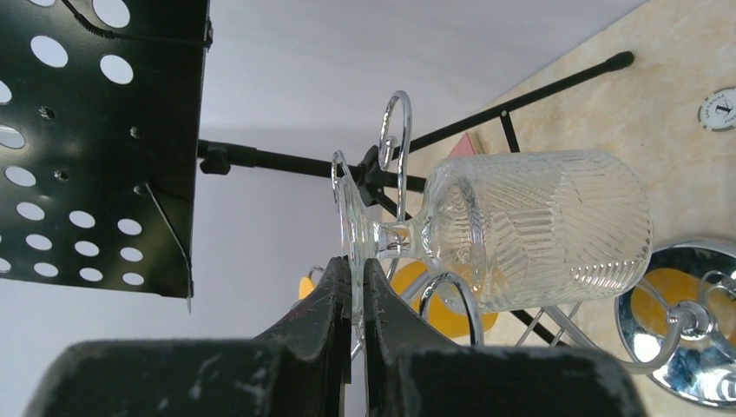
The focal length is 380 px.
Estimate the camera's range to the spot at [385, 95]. Somewhere near 67.6cm.
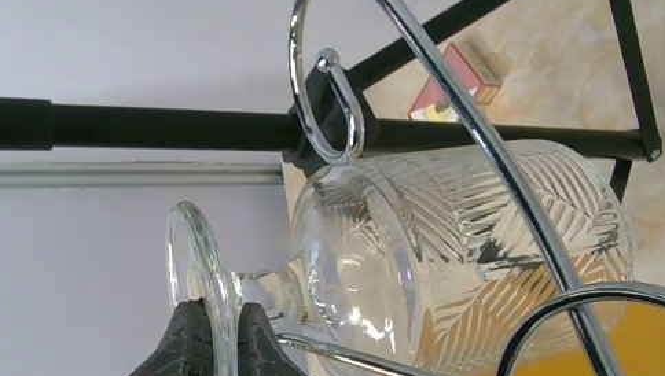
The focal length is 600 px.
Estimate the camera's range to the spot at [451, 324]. Somewhere near 14.2cm.
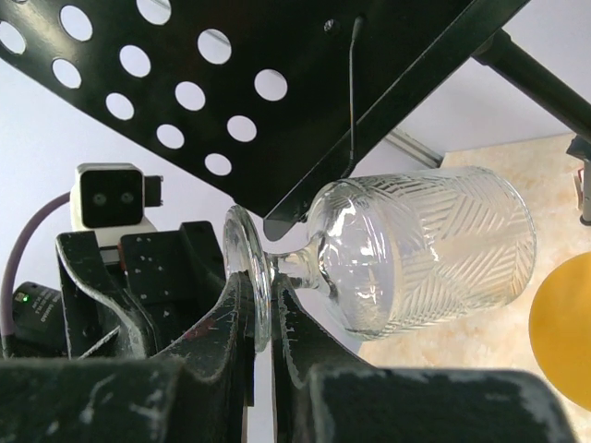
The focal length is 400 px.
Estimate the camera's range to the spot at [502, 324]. Somewhere near 62.5cm.
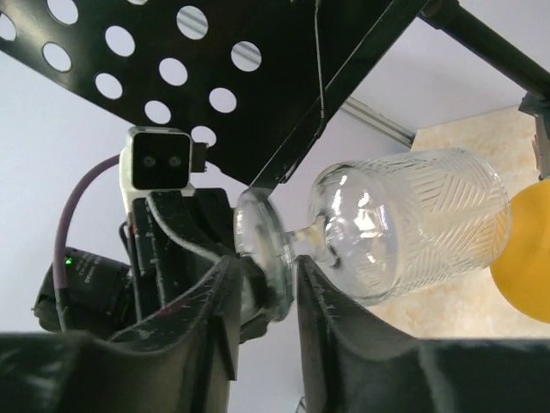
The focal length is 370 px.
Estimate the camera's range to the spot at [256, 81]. Somewhere near 28.0cm.
